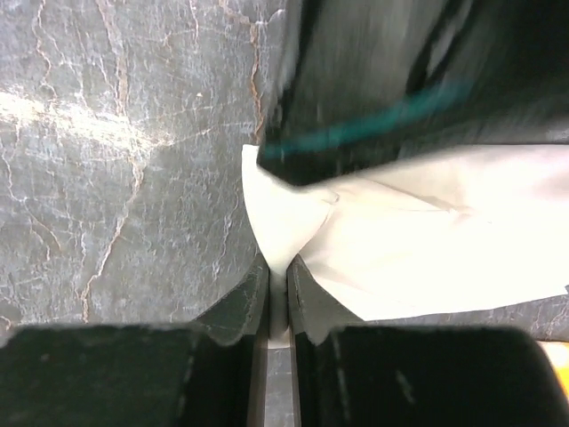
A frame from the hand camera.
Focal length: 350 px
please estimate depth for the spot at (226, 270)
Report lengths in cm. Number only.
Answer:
15.1
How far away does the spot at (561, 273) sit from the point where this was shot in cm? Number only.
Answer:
18.7
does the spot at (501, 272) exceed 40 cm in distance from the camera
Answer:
Nope.
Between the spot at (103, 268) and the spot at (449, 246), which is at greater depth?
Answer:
spot at (449, 246)
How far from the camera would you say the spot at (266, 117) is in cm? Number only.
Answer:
13.3
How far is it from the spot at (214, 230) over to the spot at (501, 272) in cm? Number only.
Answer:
14.8
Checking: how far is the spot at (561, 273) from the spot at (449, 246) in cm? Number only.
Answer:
7.7
